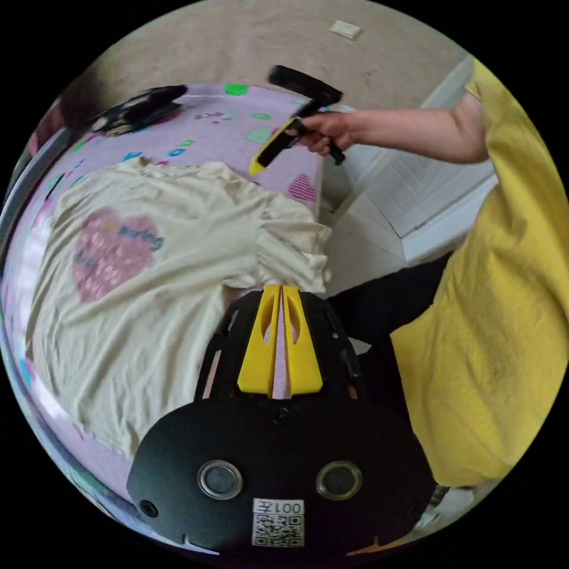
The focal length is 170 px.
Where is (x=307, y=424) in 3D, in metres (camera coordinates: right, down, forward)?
(0.007, 0.044, 0.044)

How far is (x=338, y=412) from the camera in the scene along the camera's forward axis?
4.7 cm

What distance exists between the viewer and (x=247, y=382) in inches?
2.41

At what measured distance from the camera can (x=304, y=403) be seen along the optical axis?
5.0 centimetres

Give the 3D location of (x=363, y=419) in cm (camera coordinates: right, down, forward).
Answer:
(2.7, 4.6, 4.5)

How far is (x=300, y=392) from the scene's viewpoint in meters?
0.061

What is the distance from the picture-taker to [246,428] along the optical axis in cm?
4.2

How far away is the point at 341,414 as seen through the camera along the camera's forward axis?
0.047 m

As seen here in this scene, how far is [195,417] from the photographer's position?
4.2 centimetres

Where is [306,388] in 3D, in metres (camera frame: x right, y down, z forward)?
(0.008, 0.041, 0.062)

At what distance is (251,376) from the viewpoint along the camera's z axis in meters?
0.063

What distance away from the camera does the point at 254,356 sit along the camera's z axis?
72 mm
